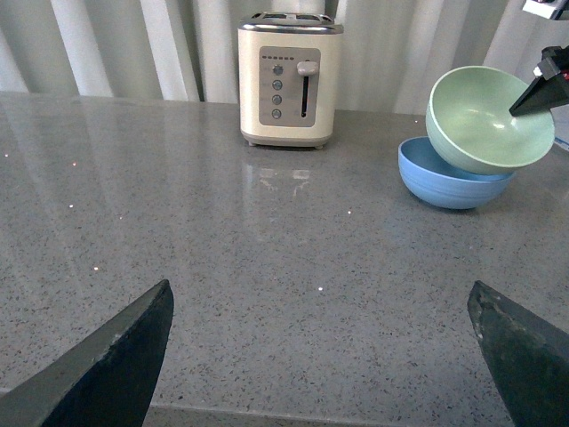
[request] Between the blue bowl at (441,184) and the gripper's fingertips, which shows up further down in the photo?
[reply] the gripper's fingertips
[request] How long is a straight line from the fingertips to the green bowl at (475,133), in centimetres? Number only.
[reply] 43.9
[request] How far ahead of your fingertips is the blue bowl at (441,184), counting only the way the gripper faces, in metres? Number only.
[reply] 0.277
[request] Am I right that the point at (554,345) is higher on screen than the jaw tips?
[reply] no
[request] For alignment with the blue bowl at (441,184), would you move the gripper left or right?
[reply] right
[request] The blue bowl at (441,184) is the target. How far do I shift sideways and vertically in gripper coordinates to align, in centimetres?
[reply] right 16.4, down 9.2
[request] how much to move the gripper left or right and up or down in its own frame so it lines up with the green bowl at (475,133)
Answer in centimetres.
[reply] right 23.5, down 6.1
